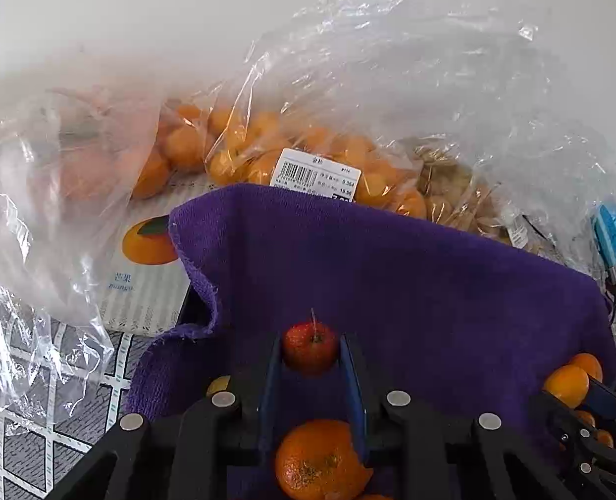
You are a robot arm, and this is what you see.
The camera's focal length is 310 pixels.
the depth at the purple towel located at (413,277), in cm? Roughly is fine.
19 centimetres.
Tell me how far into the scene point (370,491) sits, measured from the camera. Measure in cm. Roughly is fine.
Its depth is about 11 centimetres.
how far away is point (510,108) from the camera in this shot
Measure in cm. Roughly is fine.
Roughly 21 centimetres from the viewpoint.
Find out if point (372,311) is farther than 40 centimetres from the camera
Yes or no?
no
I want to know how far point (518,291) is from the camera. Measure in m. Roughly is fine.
Looks like 0.19 metres.
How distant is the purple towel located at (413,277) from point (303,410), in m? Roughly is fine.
It's about 0.11 metres.
